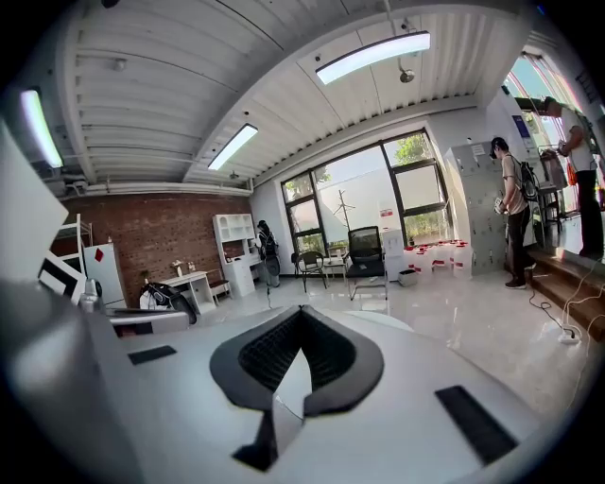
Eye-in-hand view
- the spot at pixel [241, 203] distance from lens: 12.3 feet
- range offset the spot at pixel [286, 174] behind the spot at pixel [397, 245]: 4.3 feet
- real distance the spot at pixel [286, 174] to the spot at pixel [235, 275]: 8.4 feet
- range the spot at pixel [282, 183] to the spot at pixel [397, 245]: 10.1 feet
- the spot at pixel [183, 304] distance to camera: 4.7 feet
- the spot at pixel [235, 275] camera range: 9.0 feet
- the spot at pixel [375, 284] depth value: 7.0 feet
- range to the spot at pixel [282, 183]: 12.1 feet
